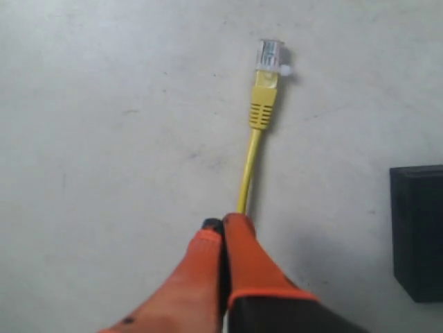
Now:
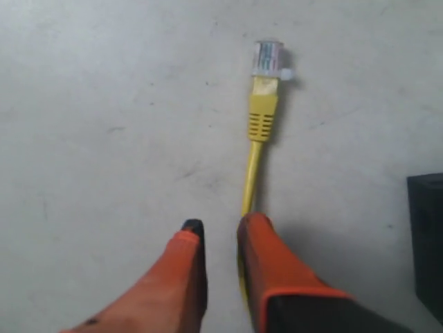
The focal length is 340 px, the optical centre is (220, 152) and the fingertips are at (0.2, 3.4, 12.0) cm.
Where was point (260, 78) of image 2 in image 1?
[262, 72]
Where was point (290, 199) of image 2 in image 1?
[284, 183]
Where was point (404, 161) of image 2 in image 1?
[387, 153]
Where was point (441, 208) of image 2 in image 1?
[417, 195]
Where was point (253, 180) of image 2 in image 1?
[252, 163]
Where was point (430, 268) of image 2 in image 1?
[406, 250]
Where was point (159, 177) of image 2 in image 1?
[167, 158]
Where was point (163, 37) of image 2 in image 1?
[177, 32]
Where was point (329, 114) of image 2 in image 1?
[323, 108]
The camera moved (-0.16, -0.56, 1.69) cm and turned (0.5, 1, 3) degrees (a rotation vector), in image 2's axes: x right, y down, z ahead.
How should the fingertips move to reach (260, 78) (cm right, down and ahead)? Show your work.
Match in image 1: (262, 72)
Lens distortion: small
With the camera's turn undone = (262, 72) rotated by (-0.5, -1, -3) degrees = (252, 73)
Disparity in x = 252 − 260 = -8 px, too small to triangulate
Depth ≈ 13.5 cm
Right of the camera = (x − centre x) × depth / focal length = (260 − 220) × 13.5 / 340 = 1.6 cm
Down from the camera = (y − centre y) × depth / focal length = (78 − 152) × 13.5 / 340 = -2.9 cm
Offset = (right, down, depth) − fingertips = (1.6, -2.9, 13.5) − (0.2, 3.4, 12.0) = (1.4, -6.3, 1.5) cm
Between the fingers? no
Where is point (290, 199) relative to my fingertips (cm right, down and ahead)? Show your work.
Match in image 1: (284, 183)
Lens distortion: small
With the camera's turn undone = (284, 183) rotated by (-0.5, -1, -3) degrees = (280, 183)
Disparity in y = 183 − 199 = -16 px
Pixels from centre = 183 − 152 = 31 px
Depth = (focal length × move down − pixels from centre × move ahead) / disparity = (340 × (-0.56) − 31 × 1.69) / (-16) = (-190.4 − 52.39) / (-16) = -242.79 / (-16) = 15.2 cm
Right of the camera = (x − centre x) × depth / focal length = (290 − 220) × 15.2 / 340 = 3.1 cm
Down from the camera = (y − centre y) × depth / focal length = (199 − 152) × 15.2 / 340 = 2.1 cm
Offset = (right, down, depth) − fingertips = (3.1, 2.1, 15.2) − (0.2, 3.4, 12.0) = (2.9, -1.3, 3.2) cm
Between the fingers? no
